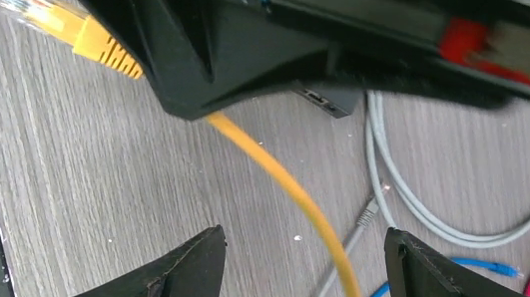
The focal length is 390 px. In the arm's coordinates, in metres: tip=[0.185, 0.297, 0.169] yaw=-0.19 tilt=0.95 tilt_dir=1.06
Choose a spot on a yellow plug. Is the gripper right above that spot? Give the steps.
Yellow plug: at (96, 43)
Going straight down, the gripper lands at: (224, 214)
Error right in the picture ≈ -0.072 m
Error up in the picture ≈ 0.064 m
Picture right, in the arm's axes = (cos(yaw), sin(yaw)) = (cos(-0.19), sin(-0.19)) = (0.982, -0.189)
Picture up, in the arm's axes = (-sin(yaw), cos(yaw)) = (0.189, 0.982)
Move = error right · picture right + error up · picture up = -0.072 · (0.982, -0.189) + 0.064 · (0.189, 0.982) = (-0.059, 0.076) m
Target = tip + move = (0.185, 0.297) + (-0.059, 0.076) = (0.126, 0.373) m
Length of the move = √((-0.059)² + 0.076²) = 0.096 m
Lined up (within 0.02 m)? 0.096 ≥ 0.02, so no
